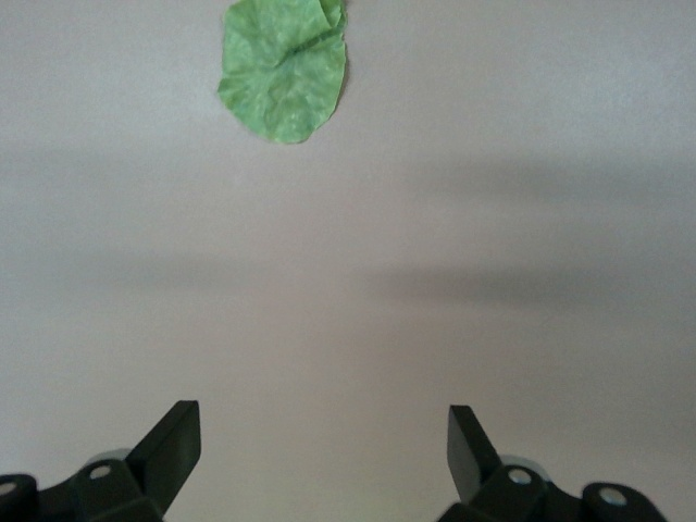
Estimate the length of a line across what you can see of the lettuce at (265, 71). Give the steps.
Actual span ≈ 10.1 cm
Edges: (222, 71), (344, 71)
Apparent span = 344 − 222 = 122 px
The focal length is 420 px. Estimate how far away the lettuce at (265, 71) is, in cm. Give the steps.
Depth = focal length × actual span / apparent span = 420 × 10.1 / 122 = 34.8 cm
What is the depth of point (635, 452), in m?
0.430
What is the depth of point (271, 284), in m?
0.402
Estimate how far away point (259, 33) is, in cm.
32.8
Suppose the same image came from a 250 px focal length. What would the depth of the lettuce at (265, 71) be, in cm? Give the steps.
Depth = focal length × actual span / apparent span = 250 × 10.1 / 122 = 20.7 cm
